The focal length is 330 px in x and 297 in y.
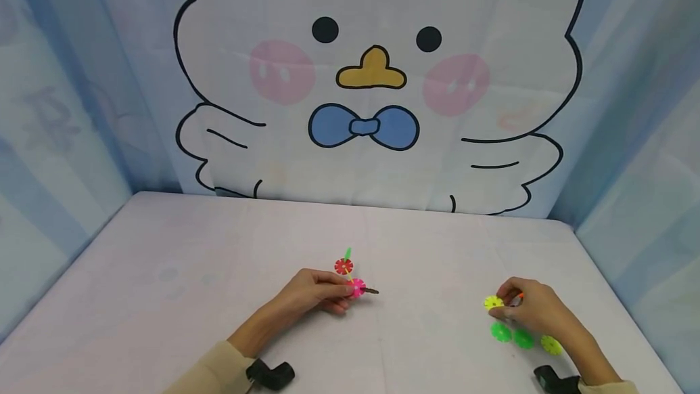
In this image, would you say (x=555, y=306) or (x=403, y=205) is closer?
(x=555, y=306)

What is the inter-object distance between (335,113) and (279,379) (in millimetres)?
484

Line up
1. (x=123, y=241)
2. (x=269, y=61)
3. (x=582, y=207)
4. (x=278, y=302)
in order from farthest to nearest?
(x=582, y=207)
(x=123, y=241)
(x=269, y=61)
(x=278, y=302)

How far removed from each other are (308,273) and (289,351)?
12.7cm

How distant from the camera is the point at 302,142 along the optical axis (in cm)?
66.5

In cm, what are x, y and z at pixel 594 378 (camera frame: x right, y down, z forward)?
(31.0, 25.5, 41.8)

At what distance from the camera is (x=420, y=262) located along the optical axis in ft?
2.131

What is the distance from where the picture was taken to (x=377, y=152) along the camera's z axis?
68.1cm

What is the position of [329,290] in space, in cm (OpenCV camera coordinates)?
(-3.3, 16.3, 52.2)

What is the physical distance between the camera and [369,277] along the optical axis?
0.613 metres

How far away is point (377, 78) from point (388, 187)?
0.262 meters

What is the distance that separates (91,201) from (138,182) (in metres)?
0.152

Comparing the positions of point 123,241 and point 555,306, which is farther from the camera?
point 123,241

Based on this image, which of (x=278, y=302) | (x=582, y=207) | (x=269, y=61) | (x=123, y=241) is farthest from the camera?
(x=582, y=207)

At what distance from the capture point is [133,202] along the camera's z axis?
0.690 m

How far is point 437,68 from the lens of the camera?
55.3 cm

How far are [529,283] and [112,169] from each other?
31.20 inches

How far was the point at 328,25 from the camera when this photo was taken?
507 mm

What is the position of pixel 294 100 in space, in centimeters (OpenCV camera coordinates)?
(-10.0, -19.2, 59.2)

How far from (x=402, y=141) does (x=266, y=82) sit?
0.922ft

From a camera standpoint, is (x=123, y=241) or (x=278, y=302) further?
(x=123, y=241)

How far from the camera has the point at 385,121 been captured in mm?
641

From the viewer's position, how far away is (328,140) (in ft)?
2.155
